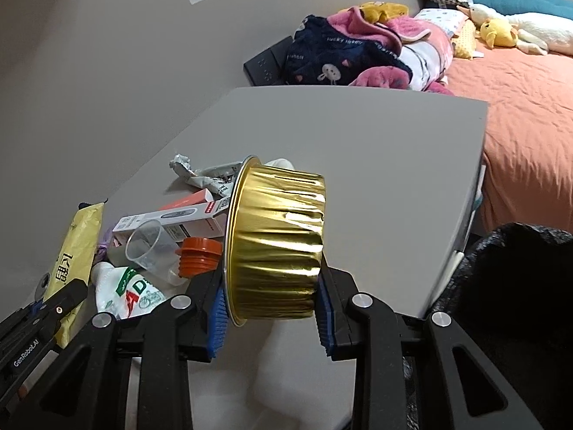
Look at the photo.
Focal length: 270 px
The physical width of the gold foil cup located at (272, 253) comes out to 1.4 in.
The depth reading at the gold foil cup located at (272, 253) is 3.7 in.
